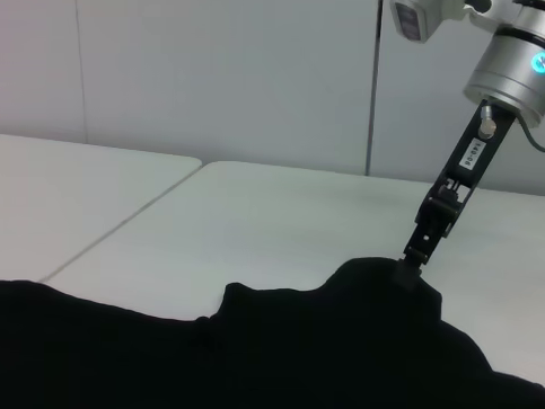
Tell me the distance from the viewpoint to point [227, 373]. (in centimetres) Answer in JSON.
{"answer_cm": 43.1}

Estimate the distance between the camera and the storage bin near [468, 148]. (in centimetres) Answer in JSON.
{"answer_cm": null}

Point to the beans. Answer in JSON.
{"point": null}

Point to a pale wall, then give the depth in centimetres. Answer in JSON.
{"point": [184, 21], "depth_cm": 83.6}

